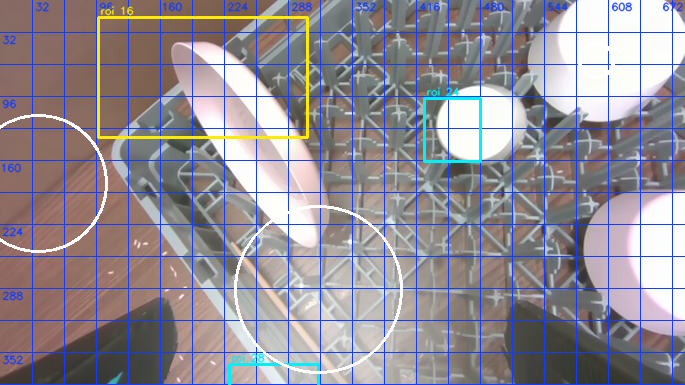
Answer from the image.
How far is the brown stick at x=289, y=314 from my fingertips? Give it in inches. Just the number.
10.5

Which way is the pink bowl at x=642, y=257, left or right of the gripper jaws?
right

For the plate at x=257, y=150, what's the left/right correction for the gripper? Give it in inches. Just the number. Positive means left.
3.0

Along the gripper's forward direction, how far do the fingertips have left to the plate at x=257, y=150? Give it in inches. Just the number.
9.1

